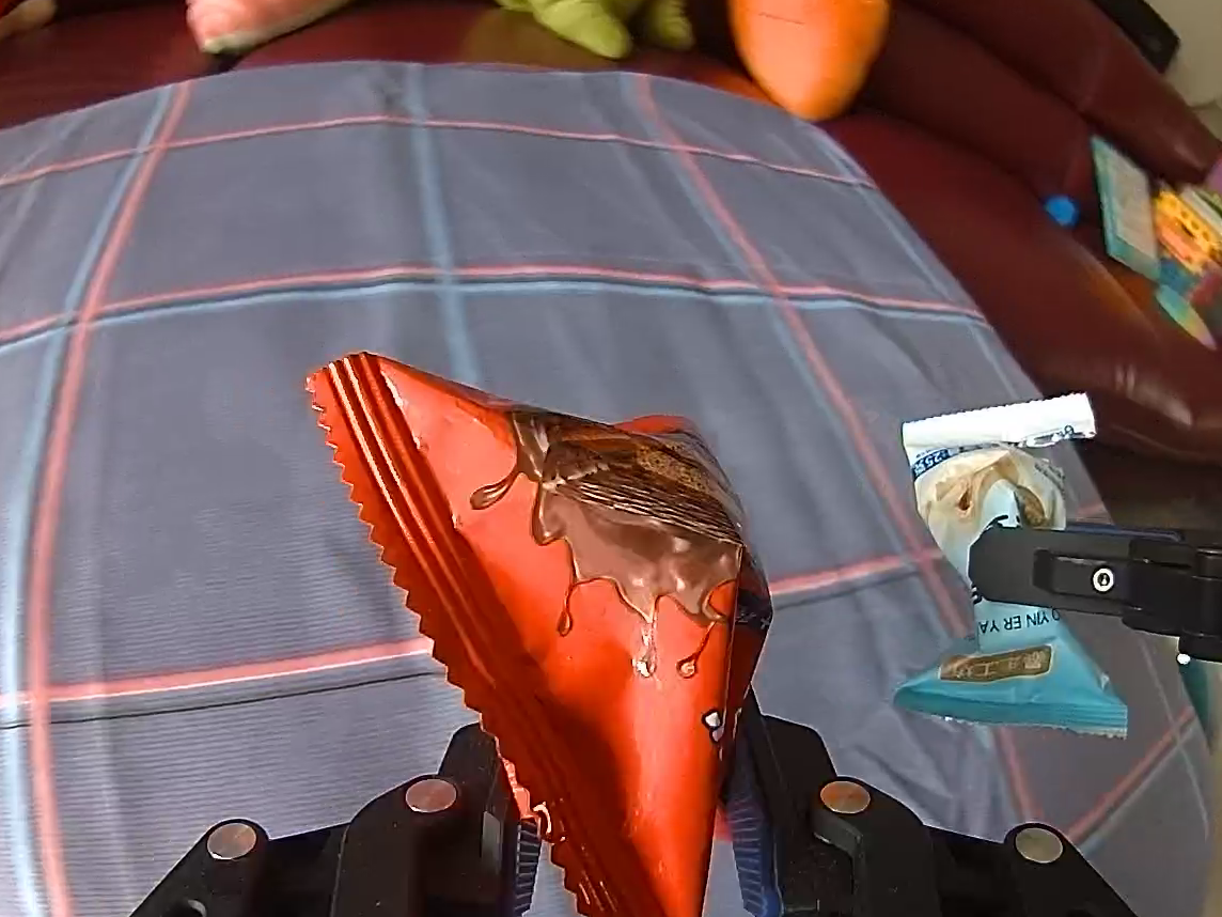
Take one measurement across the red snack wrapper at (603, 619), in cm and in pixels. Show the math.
True span ≈ 3.9 cm
Edge pixels: (464, 696), (745, 543)
Span in the image = √((745 - 464)² + (696 - 543)²) = 320 px
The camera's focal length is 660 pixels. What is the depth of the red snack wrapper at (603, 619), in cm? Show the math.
Depth = focal length · true span / span in the image = 660 · 3.9 / 320 = 8.0 cm
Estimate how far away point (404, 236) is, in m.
0.272
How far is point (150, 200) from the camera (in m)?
0.240
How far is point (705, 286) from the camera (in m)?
0.319
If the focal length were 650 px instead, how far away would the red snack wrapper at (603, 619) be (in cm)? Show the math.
Depth = focal length · true span / span in the image = 650 · 3.9 / 320 = 7.9 cm
